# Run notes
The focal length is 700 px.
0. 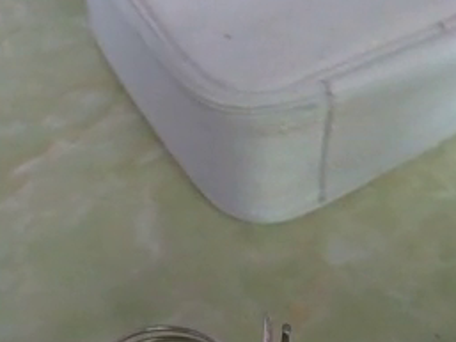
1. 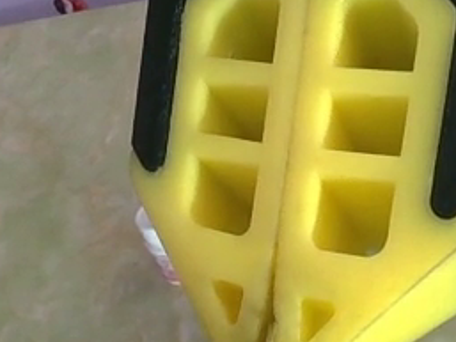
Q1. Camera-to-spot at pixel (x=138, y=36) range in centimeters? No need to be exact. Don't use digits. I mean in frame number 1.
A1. Sixty-five centimetres.

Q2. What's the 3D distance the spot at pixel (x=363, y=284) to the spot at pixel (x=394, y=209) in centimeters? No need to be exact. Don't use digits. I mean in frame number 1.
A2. One centimetre.

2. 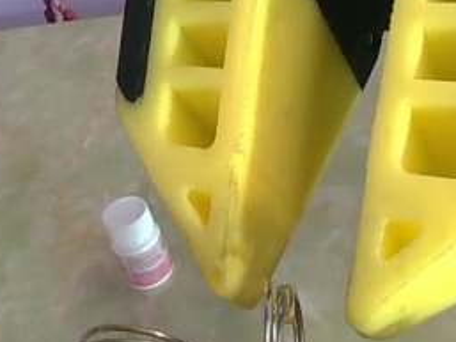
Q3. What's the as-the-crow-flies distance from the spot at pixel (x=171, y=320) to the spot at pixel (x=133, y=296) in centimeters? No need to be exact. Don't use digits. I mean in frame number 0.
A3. Two centimetres.

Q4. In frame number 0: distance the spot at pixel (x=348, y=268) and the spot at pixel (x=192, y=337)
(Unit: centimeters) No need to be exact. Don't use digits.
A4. Eight centimetres.

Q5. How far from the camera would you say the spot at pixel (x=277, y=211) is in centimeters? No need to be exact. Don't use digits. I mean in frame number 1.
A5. Ten centimetres.

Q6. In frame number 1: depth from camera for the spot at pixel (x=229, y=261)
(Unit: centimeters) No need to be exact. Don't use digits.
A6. Ten centimetres.

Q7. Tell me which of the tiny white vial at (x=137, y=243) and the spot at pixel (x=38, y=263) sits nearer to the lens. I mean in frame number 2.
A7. The tiny white vial at (x=137, y=243).

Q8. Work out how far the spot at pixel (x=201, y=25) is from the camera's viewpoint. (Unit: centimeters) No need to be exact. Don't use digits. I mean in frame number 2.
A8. Eleven centimetres.

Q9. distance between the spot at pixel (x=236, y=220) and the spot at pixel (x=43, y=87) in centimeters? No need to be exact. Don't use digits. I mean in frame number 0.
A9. Fifteen centimetres.

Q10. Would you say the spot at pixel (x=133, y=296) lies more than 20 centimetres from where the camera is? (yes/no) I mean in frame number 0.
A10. Yes.

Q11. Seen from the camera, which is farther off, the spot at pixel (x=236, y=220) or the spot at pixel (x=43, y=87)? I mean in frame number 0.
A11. The spot at pixel (x=43, y=87).

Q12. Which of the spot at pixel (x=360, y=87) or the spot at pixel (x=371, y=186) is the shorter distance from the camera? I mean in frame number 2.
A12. The spot at pixel (x=371, y=186).

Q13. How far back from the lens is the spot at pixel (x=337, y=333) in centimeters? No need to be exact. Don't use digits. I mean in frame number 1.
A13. Nine centimetres.

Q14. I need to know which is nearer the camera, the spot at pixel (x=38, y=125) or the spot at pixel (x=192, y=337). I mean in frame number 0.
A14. The spot at pixel (x=192, y=337).

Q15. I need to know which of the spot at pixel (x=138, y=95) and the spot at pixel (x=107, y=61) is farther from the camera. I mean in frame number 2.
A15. The spot at pixel (x=107, y=61).

